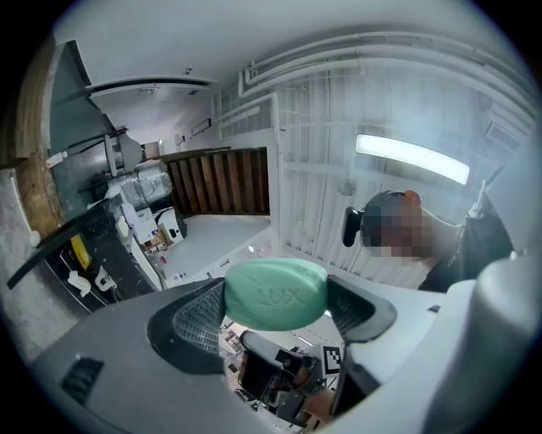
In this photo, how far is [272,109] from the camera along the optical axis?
150.4 centimetres

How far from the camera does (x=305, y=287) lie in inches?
2.82

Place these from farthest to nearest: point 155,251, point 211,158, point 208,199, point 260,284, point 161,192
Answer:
point 208,199, point 211,158, point 161,192, point 155,251, point 260,284

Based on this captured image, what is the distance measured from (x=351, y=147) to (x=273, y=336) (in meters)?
5.884

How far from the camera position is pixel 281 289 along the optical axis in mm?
73

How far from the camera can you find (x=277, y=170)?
1.870 meters

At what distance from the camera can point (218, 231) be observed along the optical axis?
2246 millimetres

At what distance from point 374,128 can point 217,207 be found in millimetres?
2983

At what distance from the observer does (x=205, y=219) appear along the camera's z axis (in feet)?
8.666

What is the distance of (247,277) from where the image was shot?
0.254 feet

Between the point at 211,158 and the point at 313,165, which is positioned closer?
the point at 313,165

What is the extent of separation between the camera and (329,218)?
188.4cm

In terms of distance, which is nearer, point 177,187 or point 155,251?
point 155,251

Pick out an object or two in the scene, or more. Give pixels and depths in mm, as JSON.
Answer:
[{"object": "oval green soap bar", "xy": [275, 294], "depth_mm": 72}]

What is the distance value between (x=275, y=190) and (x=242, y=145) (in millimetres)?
1051

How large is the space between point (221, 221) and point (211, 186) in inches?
29.43

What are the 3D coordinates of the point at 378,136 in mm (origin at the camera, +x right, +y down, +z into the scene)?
(985, -741, 864)

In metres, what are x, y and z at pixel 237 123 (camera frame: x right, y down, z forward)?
(-0.731, -1.958, 2.279)
